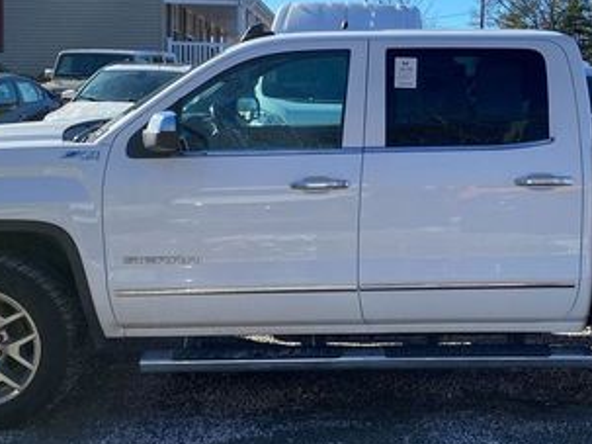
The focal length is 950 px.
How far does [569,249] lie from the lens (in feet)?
13.9

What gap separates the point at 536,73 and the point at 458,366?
1405 millimetres

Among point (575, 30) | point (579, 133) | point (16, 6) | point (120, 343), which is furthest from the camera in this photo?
point (575, 30)

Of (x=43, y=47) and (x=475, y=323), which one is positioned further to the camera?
(x=43, y=47)

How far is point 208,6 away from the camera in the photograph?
28.5 meters

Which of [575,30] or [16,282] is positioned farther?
[575,30]

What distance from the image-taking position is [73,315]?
4608mm

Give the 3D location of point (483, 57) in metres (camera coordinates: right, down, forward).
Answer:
(0.88, -0.77, 4.38)

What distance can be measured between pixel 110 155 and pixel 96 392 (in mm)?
1501

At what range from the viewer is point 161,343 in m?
5.58

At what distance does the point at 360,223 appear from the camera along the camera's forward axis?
4281 mm

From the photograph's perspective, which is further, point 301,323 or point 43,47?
point 43,47

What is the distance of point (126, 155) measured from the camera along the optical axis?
438 centimetres

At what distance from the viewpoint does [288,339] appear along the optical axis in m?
4.64

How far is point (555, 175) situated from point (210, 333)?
1.75 m

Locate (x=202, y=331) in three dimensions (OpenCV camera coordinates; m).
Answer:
(-0.43, 0.50, 4.52)

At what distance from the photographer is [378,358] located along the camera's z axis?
4310mm

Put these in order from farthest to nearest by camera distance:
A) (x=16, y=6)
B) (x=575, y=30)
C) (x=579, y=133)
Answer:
(x=575, y=30)
(x=16, y=6)
(x=579, y=133)

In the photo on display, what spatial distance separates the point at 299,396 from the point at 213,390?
0.48m

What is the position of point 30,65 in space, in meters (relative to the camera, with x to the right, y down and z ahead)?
(-7.44, -4.44, 27.60)

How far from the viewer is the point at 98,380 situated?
5462 millimetres

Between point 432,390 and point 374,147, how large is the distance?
5.00 ft

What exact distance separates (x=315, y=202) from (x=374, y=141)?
0.38m
